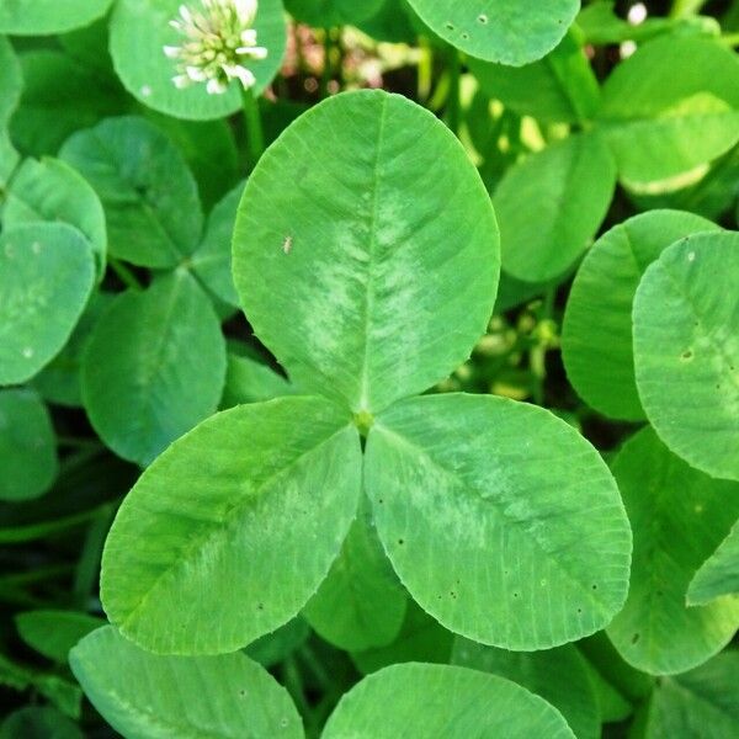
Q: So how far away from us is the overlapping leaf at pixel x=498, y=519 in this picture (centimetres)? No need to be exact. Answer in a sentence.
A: The depth is 13 cm.
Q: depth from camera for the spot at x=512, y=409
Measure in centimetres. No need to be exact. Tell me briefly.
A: About 13 cm.
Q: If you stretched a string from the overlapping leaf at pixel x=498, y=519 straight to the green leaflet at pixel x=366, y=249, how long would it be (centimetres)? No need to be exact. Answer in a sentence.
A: They're about 2 cm apart.
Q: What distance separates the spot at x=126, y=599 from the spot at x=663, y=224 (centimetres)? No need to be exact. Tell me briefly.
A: About 5 cm, straight-line.
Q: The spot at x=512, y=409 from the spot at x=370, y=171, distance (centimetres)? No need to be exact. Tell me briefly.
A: Roughly 2 cm.
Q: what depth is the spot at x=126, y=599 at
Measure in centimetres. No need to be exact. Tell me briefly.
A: Around 13 cm.
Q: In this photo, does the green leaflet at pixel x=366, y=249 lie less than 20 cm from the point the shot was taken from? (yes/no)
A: Yes.
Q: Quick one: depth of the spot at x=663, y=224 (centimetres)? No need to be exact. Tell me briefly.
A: Close to 14 cm.
